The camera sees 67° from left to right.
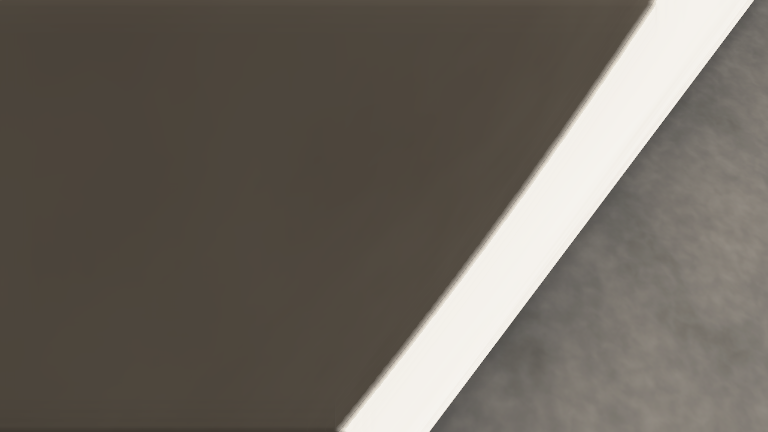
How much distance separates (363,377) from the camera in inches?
22.73

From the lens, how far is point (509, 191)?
0.613m

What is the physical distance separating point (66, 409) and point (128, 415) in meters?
0.037

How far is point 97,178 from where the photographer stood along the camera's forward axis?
11.9 centimetres

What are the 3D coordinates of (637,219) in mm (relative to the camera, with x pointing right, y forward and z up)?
(749, 1720, -10)

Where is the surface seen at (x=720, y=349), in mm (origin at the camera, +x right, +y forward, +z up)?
(880, 1522, -349)

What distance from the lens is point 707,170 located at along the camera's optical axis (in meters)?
1.847

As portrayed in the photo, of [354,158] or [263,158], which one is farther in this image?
[354,158]

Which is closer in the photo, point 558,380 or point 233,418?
point 233,418

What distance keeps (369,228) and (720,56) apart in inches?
91.23

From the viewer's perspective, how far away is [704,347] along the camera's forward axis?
1521mm

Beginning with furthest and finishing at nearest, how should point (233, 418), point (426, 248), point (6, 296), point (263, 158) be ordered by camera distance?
point (426, 248) → point (233, 418) → point (263, 158) → point (6, 296)

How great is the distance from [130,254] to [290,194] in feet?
0.206

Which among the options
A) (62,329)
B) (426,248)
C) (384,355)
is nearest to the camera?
(62,329)

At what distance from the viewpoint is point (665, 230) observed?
170.8 cm

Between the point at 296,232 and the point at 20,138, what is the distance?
12.6 cm

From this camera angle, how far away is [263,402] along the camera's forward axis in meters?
0.329

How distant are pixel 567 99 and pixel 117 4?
0.510 metres

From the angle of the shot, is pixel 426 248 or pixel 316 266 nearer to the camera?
pixel 316 266

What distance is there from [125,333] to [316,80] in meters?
0.090

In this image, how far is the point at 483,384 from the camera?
4.638ft

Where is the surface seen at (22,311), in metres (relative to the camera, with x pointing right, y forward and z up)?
(-0.078, 0.125, -0.021)

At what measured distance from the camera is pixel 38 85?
9.6cm
